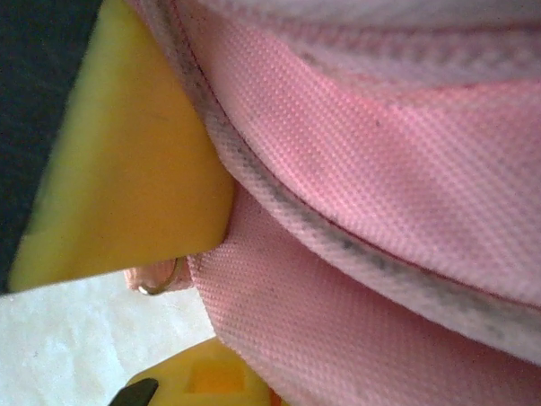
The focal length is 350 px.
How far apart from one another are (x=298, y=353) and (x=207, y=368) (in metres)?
0.028

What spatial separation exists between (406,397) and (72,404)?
18.8 cm

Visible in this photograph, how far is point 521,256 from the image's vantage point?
0.044m

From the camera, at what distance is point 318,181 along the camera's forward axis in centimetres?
5.5

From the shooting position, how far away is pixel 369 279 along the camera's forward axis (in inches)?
2.00

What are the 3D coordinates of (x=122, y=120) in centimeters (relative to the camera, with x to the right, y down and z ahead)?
(-1.8, -1.0, 4.4)

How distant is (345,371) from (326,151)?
0.032 metres

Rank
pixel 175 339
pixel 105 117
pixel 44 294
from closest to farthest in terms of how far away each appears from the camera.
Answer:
pixel 105 117 → pixel 175 339 → pixel 44 294

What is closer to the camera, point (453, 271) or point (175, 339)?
point (453, 271)

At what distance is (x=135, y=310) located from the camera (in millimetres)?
162

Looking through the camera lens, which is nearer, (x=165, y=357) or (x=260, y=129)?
(x=260, y=129)

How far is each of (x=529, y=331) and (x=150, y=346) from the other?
5.89 inches

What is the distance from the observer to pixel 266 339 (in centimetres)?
5.6

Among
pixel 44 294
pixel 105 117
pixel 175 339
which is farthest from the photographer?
pixel 44 294

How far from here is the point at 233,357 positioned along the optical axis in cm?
7.1

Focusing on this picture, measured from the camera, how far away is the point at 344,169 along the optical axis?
53 millimetres

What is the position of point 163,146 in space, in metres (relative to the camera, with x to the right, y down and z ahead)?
(-0.015, -0.008, 0.050)

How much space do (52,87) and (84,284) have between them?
168mm

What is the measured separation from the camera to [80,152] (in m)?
0.040

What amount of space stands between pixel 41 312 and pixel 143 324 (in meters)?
0.076

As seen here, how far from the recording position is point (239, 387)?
0.066 m

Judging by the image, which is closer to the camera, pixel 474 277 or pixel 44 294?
pixel 474 277

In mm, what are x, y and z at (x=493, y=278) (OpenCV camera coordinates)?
(30, 10, 46)
